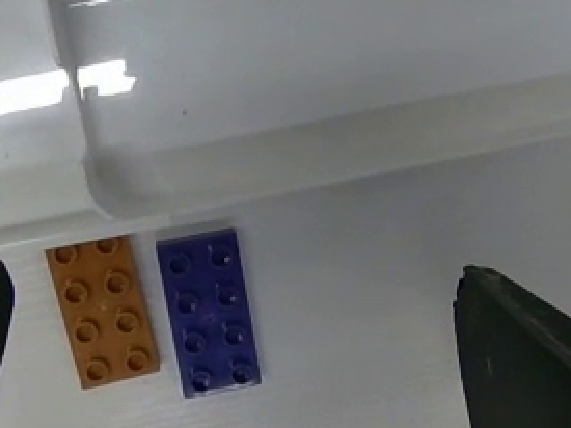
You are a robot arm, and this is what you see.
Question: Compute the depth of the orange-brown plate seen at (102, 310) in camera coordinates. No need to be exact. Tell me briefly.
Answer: 31 cm, roughly.

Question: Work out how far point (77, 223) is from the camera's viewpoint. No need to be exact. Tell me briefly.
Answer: It's roughly 31 cm from the lens.

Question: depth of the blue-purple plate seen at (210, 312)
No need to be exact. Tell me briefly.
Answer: It's about 32 cm away.

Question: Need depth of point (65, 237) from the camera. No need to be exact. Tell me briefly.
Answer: It's about 31 cm away.

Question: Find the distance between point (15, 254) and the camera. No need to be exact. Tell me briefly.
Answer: Roughly 31 cm.

